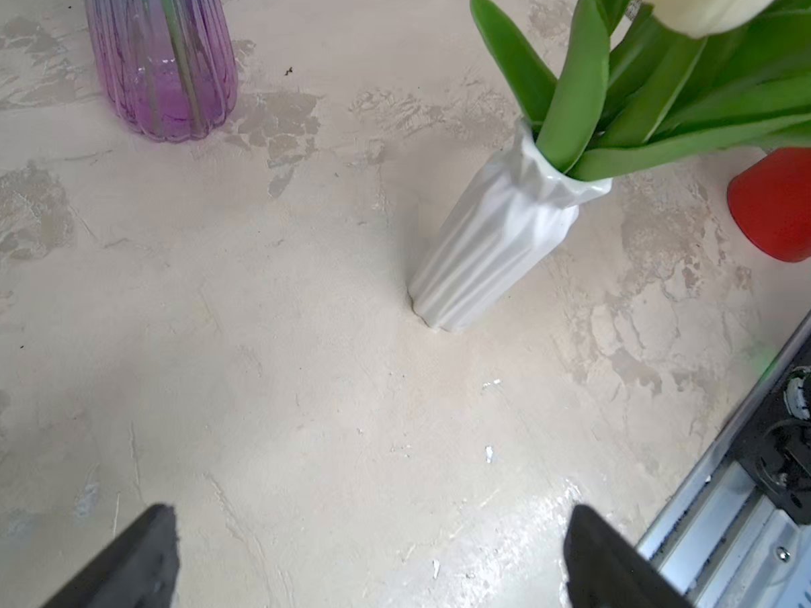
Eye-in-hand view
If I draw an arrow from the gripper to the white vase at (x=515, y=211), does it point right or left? right
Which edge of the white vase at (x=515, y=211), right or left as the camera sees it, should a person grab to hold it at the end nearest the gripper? left
